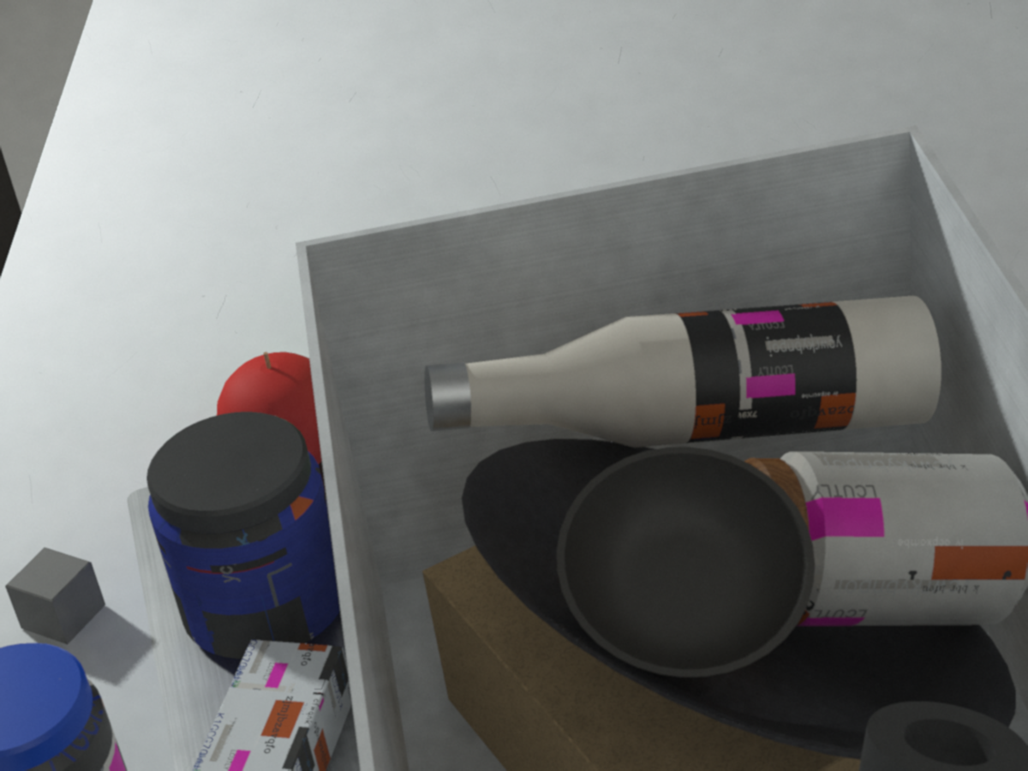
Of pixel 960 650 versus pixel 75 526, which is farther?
pixel 75 526

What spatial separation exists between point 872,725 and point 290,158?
84.2 centimetres

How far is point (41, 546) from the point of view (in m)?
1.121

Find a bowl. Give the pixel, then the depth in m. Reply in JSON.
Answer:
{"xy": [685, 561], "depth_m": 0.801}

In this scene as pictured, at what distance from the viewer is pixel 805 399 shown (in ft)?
2.930

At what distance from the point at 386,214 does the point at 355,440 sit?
392mm

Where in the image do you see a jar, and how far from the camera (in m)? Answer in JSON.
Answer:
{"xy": [244, 532], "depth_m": 0.974}

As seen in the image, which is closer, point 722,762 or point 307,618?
point 722,762

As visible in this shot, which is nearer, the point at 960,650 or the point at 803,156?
the point at 960,650

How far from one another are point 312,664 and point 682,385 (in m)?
0.236

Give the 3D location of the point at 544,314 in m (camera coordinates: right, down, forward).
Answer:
(0.015, -0.035, 0.969)

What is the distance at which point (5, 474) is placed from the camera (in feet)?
3.869

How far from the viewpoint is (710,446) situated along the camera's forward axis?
40.71 inches

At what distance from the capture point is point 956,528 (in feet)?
2.664

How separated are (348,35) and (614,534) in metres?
0.869

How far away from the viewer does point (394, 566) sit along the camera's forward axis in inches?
41.29

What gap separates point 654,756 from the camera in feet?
2.689

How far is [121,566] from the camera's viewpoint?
3.605 ft

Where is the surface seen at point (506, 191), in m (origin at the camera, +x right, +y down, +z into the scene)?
(-0.005, -0.134, 1.365)
